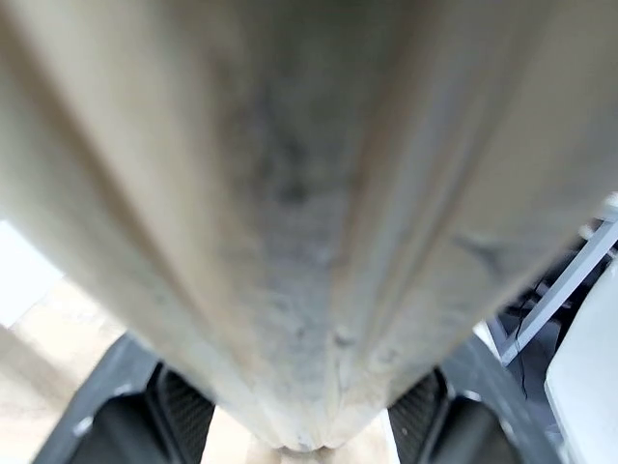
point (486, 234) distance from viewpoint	4.1 centimetres.
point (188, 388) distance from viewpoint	6.4 centimetres.
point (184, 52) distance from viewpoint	3.5 centimetres.
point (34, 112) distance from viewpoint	3.9 centimetres.
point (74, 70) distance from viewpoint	3.7 centimetres.
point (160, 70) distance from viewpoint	3.6 centimetres.
